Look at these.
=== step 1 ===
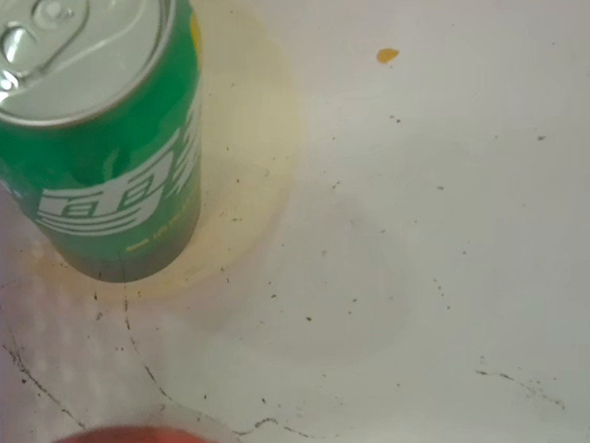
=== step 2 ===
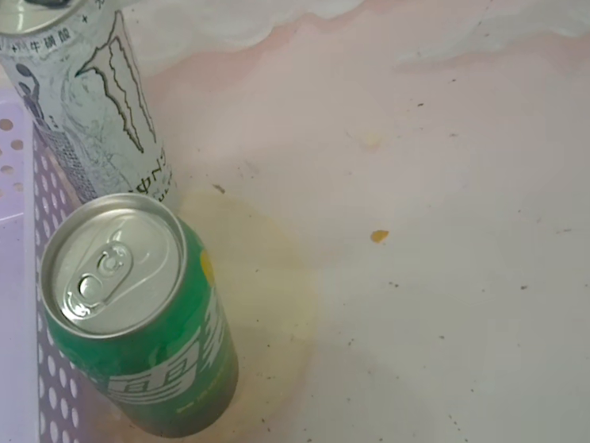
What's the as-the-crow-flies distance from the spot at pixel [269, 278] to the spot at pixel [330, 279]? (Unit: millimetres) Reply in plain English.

Looks like 32 mm.

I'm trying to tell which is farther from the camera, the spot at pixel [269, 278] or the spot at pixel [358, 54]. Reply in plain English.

The spot at pixel [358, 54] is deeper.

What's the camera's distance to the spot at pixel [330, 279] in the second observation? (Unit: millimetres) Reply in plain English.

I'd say 301 mm.

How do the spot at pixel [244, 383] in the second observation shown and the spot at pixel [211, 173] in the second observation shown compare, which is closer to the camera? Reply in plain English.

Going with the spot at pixel [244, 383] in the second observation shown.

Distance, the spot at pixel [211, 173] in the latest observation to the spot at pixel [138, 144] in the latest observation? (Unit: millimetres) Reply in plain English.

approx 84 mm

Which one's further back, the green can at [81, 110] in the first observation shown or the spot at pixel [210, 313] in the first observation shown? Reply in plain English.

The more distant is the spot at pixel [210, 313] in the first observation shown.

